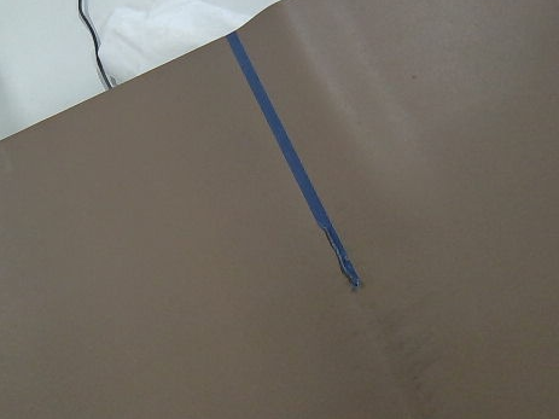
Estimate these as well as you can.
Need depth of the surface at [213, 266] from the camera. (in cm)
45.2
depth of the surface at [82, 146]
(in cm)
49.8
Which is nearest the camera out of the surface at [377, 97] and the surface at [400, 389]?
surface at [400, 389]
